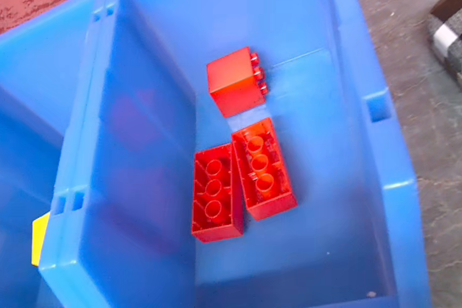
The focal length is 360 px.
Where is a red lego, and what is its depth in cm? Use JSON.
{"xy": [238, 88], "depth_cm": 28.3}
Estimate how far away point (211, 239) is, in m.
0.26
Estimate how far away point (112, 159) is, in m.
0.20
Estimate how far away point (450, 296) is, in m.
0.20
